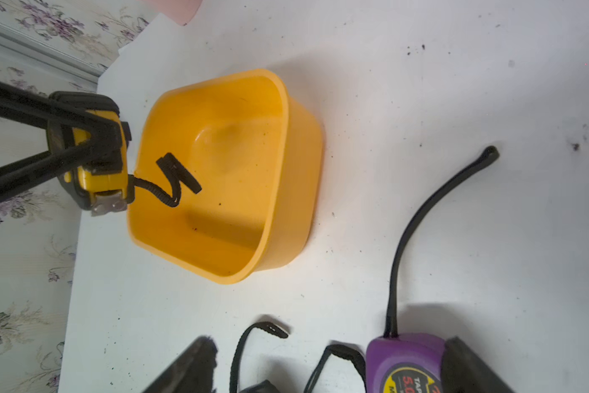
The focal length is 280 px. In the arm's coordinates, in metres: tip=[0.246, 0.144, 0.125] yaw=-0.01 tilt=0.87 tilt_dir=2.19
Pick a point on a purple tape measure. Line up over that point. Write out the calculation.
Purple tape measure: at (405, 382)
Where the gripper would land: (425, 305)
Error right in the image ~ -0.005 m
Error up in the image ~ -0.036 m
Image right, in the arm's axes = (cos(yaw), sin(yaw)) = (cos(-0.01), sin(-0.01)) = (1.000, -0.010)
Image up, in the arm's axes = (-sin(yaw), cos(yaw)) = (0.010, 1.000)
Move = error right * image right + error up * image up = -0.005 * (1.000, -0.010) + (-0.036) * (0.010, 1.000) = (-0.005, -0.036) m
Goal = tip + move = (0.246, 0.144) + (-0.005, -0.036) = (0.241, 0.108) m
Length of the move = sqrt((-0.005)**2 + (-0.036)**2) = 0.036 m
Lined up before the move (within 0.02 m)? 0.036 >= 0.02, so no
